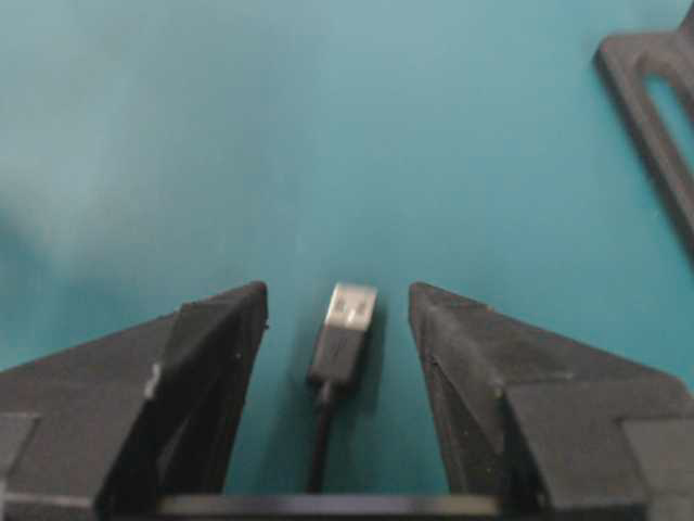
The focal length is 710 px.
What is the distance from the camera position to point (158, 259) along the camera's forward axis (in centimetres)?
19.7

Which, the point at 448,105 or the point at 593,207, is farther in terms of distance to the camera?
the point at 448,105

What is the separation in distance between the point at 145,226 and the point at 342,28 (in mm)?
113

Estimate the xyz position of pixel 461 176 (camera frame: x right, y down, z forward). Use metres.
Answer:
(0.037, -0.030, 0.222)

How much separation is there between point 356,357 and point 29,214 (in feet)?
0.342

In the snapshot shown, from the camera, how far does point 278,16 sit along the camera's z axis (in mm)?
265

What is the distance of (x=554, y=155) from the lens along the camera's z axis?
0.229 meters

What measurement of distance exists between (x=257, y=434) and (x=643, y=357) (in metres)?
0.103

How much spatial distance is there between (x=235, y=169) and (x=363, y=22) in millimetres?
88

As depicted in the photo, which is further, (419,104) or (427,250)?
(419,104)

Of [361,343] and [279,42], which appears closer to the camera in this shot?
[361,343]

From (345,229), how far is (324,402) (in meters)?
0.057

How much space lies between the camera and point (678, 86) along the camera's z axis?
9.75 inches

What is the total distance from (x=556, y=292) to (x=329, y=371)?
0.070 meters

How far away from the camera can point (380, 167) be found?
0.222m

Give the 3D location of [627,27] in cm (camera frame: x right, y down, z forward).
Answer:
(11.0, -9.3, 27.1)

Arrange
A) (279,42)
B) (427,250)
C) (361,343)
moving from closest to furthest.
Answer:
(361,343) → (427,250) → (279,42)

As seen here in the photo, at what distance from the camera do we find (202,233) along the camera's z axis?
7.99 inches

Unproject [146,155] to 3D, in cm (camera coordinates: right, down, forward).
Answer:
(-6.1, -3.6, 21.9)

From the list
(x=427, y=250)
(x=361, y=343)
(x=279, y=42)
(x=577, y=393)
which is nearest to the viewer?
(x=577, y=393)

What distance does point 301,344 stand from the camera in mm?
184

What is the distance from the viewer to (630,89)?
0.236 m

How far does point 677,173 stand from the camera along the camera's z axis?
0.703 feet
